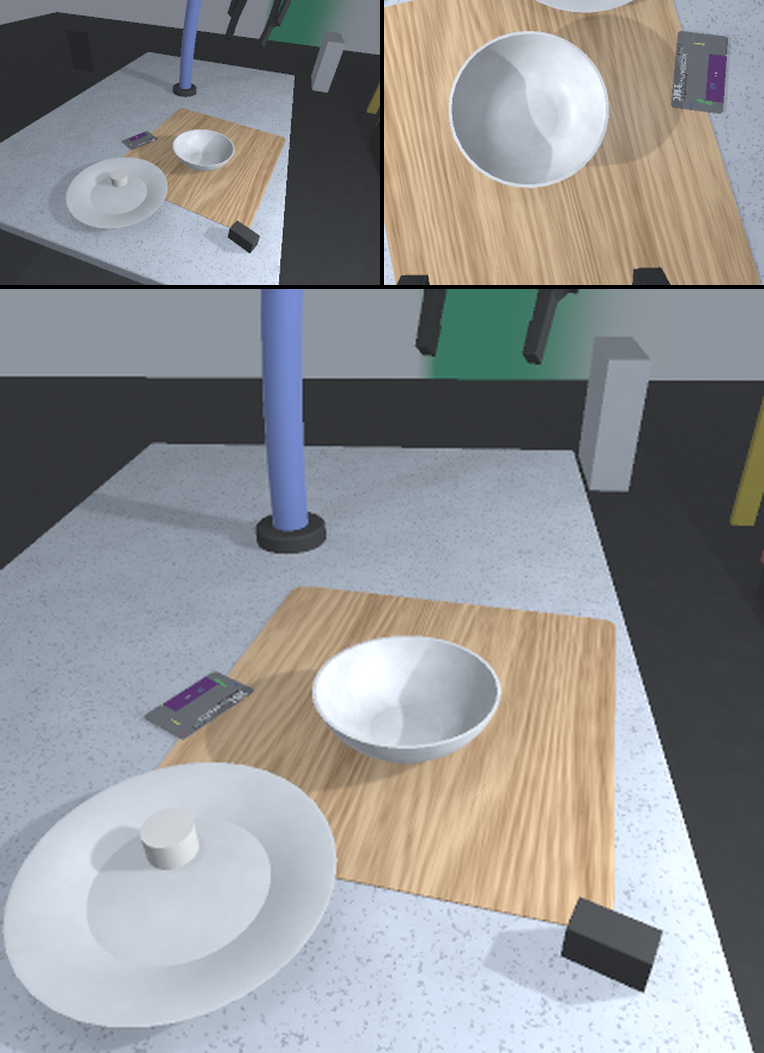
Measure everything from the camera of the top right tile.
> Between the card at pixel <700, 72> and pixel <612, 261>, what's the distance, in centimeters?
22.0
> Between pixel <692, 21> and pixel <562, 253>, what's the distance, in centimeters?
28.7
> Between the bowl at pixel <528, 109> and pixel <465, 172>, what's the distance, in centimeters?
9.4
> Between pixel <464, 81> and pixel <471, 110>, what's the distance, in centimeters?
3.1
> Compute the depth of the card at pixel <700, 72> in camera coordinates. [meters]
0.469
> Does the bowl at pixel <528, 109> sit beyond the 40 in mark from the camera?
No
